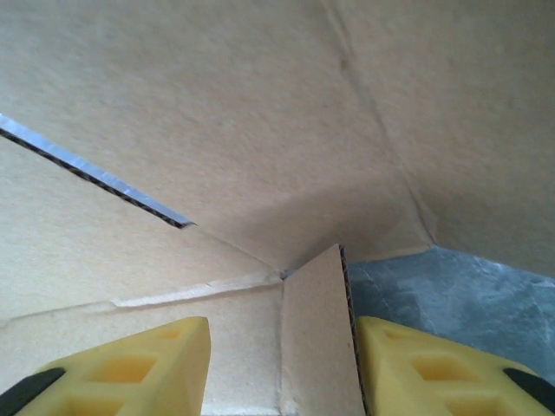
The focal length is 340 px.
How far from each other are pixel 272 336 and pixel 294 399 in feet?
0.078

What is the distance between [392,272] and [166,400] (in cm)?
7.8

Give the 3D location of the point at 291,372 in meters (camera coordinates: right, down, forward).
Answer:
(0.004, 0.055, 0.112)

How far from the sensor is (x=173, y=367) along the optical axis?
66mm

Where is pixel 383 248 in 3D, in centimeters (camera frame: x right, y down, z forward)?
(3.3, 1.4, 11.0)

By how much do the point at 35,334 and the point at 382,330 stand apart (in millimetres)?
201

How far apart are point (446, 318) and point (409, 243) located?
0.024 meters

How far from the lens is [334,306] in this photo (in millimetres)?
92

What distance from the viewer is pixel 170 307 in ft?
0.500

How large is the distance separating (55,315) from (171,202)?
0.151 metres

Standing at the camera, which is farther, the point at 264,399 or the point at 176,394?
the point at 264,399

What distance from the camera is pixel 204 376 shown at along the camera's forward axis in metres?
0.089

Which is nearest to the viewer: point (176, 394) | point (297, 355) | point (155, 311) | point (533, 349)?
point (176, 394)

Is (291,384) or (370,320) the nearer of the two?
(370,320)

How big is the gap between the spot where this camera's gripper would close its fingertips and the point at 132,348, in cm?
3.9

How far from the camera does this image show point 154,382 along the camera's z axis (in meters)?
0.060

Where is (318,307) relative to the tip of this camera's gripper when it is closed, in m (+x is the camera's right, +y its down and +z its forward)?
(0.011, -0.005, 0.007)

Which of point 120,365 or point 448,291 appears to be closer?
point 120,365

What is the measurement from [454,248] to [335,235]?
0.037 metres

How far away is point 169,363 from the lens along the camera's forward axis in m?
0.066

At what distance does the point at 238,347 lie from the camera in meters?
0.131

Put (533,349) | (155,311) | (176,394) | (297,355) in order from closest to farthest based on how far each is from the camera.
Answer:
1. (176,394)
2. (533,349)
3. (297,355)
4. (155,311)

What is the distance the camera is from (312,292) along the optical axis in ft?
0.345

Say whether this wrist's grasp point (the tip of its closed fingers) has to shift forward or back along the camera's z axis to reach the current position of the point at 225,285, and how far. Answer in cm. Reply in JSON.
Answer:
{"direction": "forward", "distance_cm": 4.7}

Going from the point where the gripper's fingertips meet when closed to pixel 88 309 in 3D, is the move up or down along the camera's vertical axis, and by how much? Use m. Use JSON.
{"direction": "down", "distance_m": 0.019}

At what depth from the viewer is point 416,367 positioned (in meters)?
0.071

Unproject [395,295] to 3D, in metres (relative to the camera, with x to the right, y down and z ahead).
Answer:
(0.037, 0.029, 0.110)
